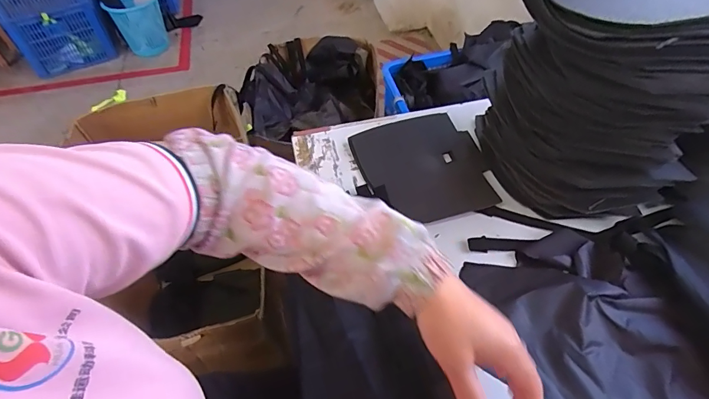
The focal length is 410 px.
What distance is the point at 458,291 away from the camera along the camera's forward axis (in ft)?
1.056

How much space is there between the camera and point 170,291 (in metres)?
1.327

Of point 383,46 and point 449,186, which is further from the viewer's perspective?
point 383,46

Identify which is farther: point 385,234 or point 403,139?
point 403,139

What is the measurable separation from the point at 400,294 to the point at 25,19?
2290 mm

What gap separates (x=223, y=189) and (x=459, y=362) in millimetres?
228

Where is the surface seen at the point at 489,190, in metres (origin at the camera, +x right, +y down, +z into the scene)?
(0.222, -0.015, 0.677)

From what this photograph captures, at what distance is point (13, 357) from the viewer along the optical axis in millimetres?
201

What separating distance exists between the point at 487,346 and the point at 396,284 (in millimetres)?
84

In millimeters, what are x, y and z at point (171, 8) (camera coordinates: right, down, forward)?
(-1034, -1077, 2317)

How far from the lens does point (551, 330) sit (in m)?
0.507

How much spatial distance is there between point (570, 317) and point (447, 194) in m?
0.262

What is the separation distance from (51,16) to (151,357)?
2.213 m

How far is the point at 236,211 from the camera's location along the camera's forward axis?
33.4cm

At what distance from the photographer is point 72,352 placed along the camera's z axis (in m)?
0.229

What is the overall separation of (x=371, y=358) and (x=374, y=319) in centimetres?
4.7

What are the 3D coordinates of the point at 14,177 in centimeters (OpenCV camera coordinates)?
(-18.3, -1.2, 22.1)

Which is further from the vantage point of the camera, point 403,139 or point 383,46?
point 383,46

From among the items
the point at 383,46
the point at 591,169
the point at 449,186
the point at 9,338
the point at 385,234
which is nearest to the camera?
the point at 9,338

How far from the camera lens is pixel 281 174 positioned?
342mm

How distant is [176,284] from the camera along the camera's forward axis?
1337 mm

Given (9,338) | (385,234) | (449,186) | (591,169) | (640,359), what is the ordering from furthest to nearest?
(449,186) → (591,169) → (640,359) → (385,234) → (9,338)

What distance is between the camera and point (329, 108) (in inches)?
50.78
